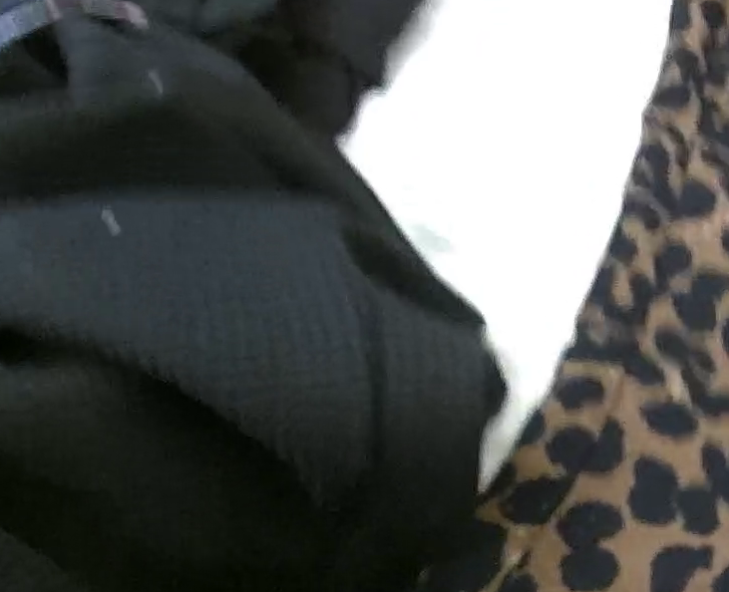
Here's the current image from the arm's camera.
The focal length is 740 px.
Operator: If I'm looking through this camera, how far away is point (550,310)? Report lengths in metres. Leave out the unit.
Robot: 0.234
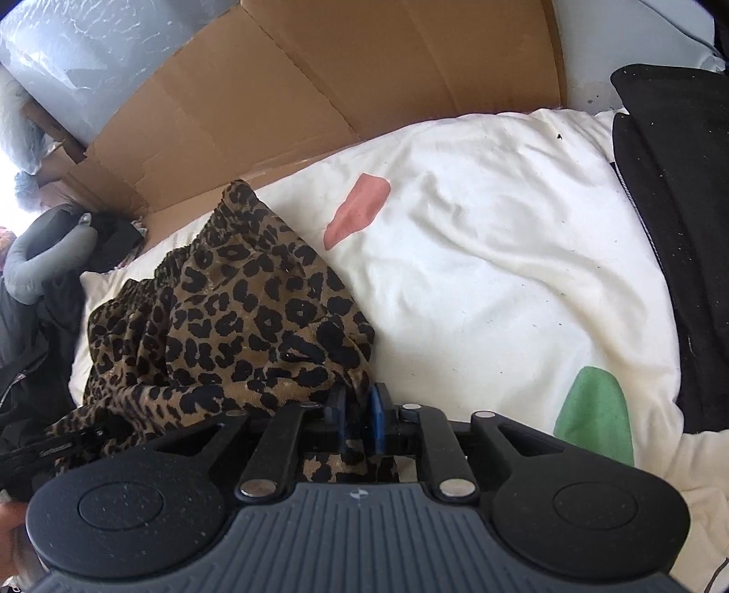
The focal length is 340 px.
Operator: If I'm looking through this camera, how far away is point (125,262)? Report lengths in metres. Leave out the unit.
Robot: 0.569
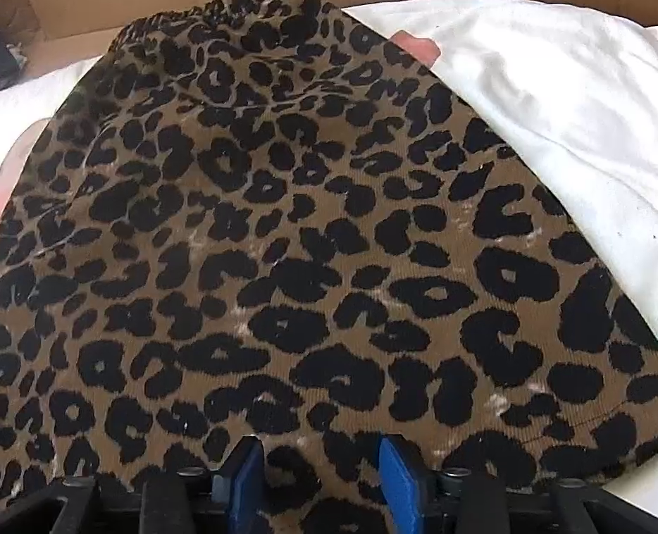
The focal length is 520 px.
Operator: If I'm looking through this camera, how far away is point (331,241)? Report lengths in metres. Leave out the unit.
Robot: 0.240
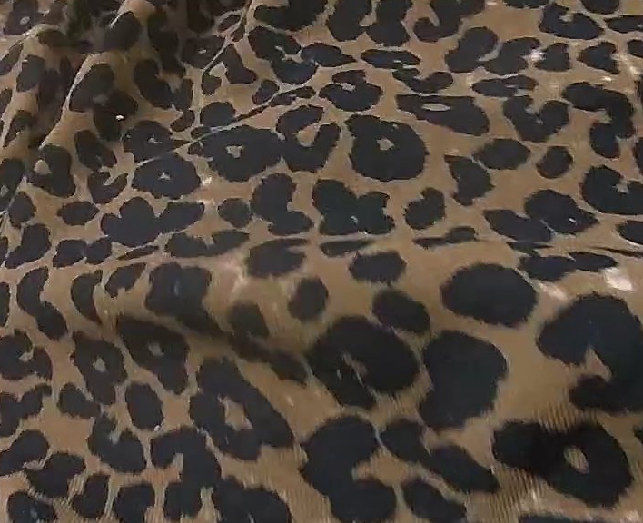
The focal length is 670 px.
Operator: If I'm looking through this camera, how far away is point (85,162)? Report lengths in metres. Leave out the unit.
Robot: 0.278
